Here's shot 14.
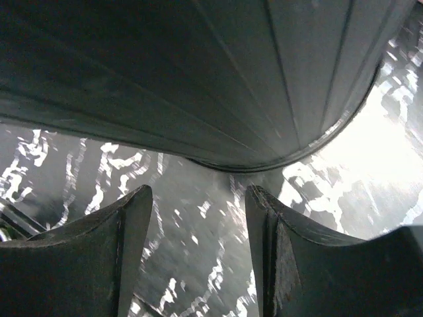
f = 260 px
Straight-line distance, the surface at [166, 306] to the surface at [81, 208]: 15.4 centimeters.
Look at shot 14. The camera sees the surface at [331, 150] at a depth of 23.1 centimeters.
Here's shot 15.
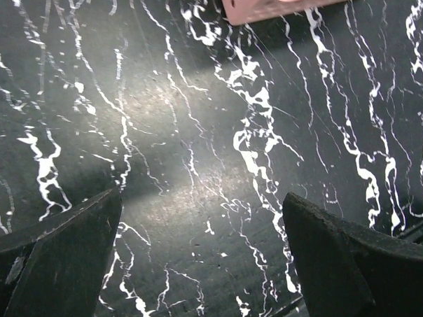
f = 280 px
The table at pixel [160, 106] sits 26.4 centimeters from the camera.
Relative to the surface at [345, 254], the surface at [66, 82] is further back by 15.1 centimeters.
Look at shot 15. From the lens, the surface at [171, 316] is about 27.6 centimeters away.
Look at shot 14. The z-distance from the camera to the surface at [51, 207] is 33.4 centimeters.
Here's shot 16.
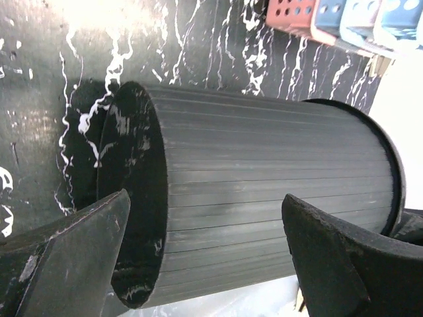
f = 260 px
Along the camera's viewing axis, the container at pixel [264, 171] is 20.1 centimeters out.
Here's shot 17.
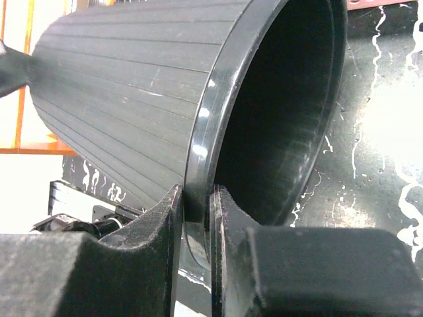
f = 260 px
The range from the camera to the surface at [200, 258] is 14.8 centimeters.
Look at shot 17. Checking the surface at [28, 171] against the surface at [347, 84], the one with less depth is the surface at [347, 84].
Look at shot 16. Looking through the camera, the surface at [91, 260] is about 10.2 centimeters away.
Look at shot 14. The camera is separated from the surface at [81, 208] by 31.8 centimeters.
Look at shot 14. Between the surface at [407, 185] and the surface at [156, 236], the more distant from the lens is the surface at [156, 236].
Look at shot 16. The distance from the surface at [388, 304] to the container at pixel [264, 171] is 13.9 centimeters.
